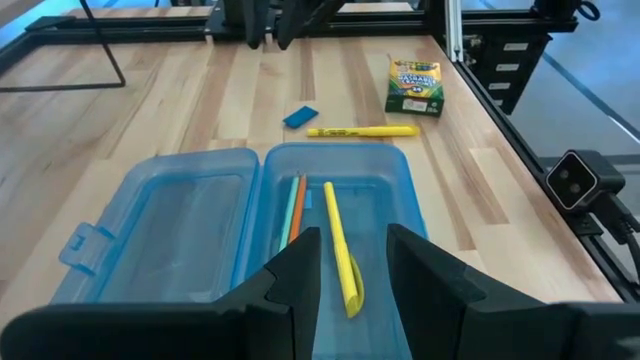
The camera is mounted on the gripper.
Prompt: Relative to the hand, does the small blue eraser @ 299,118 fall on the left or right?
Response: left

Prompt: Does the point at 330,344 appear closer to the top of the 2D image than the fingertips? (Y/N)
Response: N

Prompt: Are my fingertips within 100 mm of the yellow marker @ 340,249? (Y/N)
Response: N

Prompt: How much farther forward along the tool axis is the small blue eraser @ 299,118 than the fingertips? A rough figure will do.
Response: approximately 331 mm

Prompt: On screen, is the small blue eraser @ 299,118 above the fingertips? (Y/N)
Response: Y

